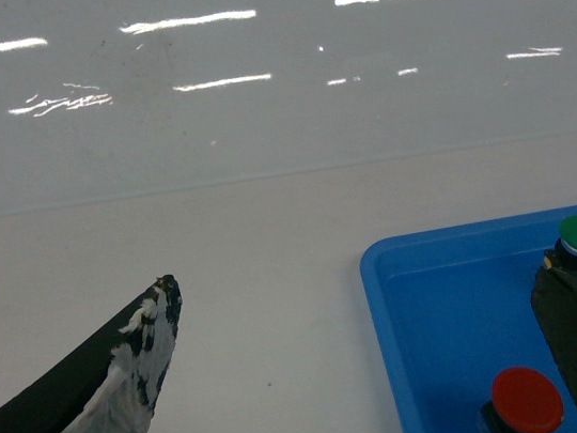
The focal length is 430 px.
To reach the red cap, the hand has to go right.
In camera coordinates, the red cap has a depth of 0.237 m.
Judging by the wrist camera, the tool tip reaches alignment with the red cap by moving down.
